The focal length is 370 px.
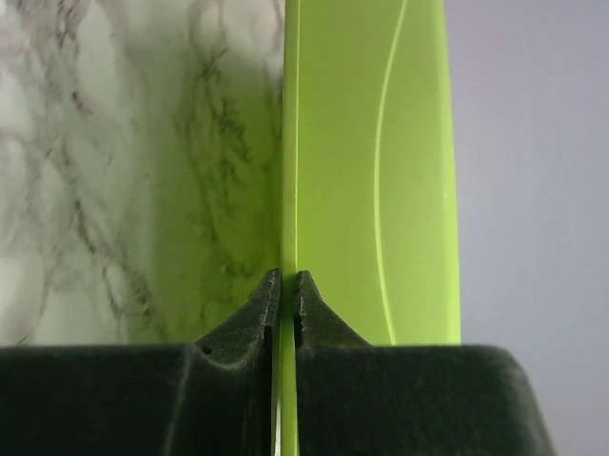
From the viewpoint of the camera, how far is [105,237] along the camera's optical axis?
21.8 cm

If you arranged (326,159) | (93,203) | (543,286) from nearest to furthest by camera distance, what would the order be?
(326,159) < (93,203) < (543,286)

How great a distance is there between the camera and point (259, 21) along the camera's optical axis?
0.361 meters

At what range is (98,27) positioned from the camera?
21.9 centimetres

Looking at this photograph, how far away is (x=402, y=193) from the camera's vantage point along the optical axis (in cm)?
16.5

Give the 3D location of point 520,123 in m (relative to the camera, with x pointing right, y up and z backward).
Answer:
(0.378, 0.190, -0.656)

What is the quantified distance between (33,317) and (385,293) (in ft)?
0.567

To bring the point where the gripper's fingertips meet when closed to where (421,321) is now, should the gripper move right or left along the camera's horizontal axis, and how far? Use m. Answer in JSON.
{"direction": "right", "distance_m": 0.055}

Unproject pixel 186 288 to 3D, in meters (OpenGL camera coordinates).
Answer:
(-0.088, -0.042, -0.271)

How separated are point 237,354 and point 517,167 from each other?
28.64 inches

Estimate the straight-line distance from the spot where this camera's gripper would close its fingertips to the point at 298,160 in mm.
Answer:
49

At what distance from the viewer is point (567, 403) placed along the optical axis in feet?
2.229

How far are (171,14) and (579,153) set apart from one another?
65.9 cm

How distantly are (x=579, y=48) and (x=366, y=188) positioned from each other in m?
0.668

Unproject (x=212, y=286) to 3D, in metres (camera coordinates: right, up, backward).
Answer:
(-0.075, -0.044, -0.294)

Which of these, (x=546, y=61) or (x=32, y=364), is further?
(x=546, y=61)

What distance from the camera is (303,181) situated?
0.154m

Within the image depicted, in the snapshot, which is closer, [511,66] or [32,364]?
[32,364]

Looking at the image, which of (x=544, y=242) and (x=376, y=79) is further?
(x=544, y=242)

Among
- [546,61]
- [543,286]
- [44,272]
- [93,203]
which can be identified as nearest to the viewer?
[44,272]

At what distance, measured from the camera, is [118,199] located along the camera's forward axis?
22.6cm

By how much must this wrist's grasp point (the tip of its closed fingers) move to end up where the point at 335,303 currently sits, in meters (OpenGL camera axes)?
(0.017, -0.010, -0.003)

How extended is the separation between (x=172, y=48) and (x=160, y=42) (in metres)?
0.011

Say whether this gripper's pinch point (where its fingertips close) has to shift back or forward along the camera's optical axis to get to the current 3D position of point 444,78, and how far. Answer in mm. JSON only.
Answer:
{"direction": "forward", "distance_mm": 27}

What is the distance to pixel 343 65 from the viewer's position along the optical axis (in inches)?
6.47

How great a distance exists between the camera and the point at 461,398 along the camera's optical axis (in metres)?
0.031

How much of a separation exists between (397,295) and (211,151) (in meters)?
0.202
